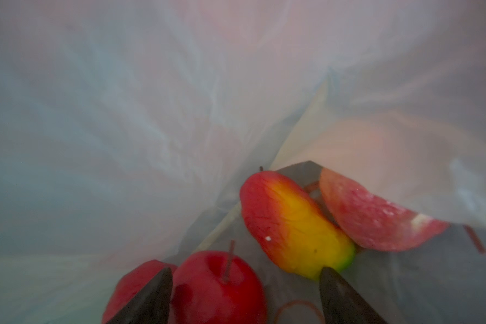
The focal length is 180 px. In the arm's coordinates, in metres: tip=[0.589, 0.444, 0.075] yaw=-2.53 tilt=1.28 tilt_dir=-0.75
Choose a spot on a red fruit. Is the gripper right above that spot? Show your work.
Red fruit: pixel (210, 303)
Where the gripper would land: (284, 290)
Error right in the picture ≈ -0.017 m
Error up in the picture ≈ -0.012 m
Picture right, in the arm's axes = (cos(yaw), sin(yaw)) = (cos(-2.53), sin(-2.53)) = (-0.819, -0.574)
Picture up, in the arm's axes = (-sin(yaw), cos(yaw)) = (0.574, -0.819)
Move = error right × picture right + error up × picture up = -0.017 × (-0.819, -0.574) + (-0.012) × (0.574, -0.819) = (0.007, 0.020) m
Target = tip + move = (0.589, 0.444) + (0.007, 0.020) = (0.596, 0.464) m
Distance to move = √(0.007² + 0.020²) = 0.021 m
Lined up (within 0.02 m)? 0.021 ≥ 0.02, so no
